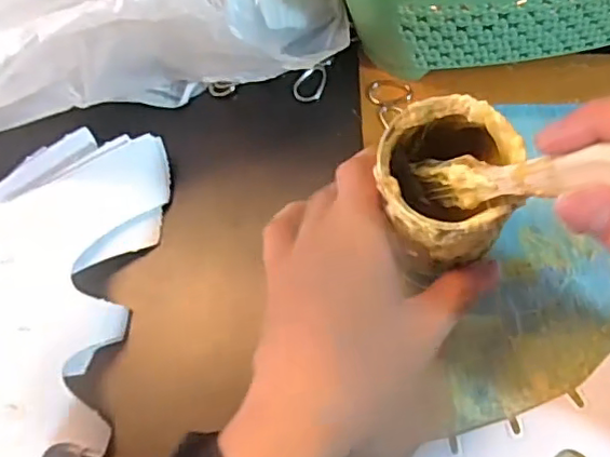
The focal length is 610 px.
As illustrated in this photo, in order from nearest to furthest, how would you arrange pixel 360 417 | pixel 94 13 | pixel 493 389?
pixel 360 417, pixel 94 13, pixel 493 389

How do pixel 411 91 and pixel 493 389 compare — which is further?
pixel 411 91

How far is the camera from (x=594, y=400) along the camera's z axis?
1.058 ft

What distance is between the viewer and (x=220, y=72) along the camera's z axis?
40.2 centimetres

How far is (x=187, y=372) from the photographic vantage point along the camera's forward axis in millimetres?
397

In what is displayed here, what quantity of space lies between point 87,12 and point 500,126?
0.647ft

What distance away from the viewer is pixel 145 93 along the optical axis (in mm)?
433

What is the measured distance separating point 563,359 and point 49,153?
1.102ft

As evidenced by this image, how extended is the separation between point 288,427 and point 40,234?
0.655 feet

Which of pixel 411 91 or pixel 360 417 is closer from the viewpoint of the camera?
pixel 360 417

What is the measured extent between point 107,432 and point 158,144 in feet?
0.549

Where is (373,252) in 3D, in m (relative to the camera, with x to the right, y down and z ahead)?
(0.034, 0.011, 0.291)

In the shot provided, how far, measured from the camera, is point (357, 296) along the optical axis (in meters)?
0.288

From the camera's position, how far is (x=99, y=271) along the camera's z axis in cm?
39.4

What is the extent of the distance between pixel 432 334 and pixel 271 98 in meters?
0.234

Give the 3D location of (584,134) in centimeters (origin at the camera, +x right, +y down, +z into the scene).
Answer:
(9.3, -3.1, 18.6)

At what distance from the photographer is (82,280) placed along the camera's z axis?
1.276 ft

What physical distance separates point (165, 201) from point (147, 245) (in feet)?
0.097

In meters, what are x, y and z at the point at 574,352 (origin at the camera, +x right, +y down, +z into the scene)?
(0.158, 0.074, 0.338)

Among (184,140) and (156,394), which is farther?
(184,140)

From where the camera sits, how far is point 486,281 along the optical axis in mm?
303

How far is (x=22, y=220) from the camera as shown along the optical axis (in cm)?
39.2

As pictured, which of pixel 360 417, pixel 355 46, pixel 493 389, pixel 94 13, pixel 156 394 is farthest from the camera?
pixel 355 46
